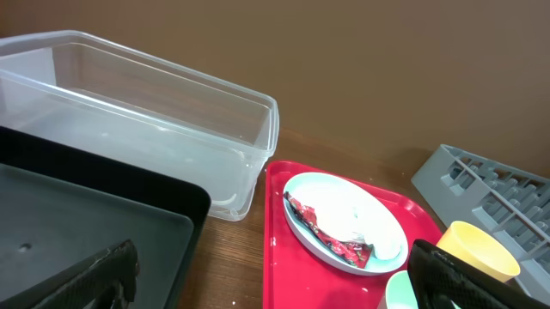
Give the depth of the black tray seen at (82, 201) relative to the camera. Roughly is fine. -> The camera is 283mm from the black tray.
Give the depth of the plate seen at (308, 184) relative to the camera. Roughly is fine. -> The camera is 434mm from the plate.
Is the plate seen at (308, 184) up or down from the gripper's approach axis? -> Move the gripper down.
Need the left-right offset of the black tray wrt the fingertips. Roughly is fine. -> About 196mm left, I think.
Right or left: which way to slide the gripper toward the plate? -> I'm going with right.
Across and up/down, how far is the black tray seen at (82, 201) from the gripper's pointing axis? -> Move 196mm left and 94mm down.
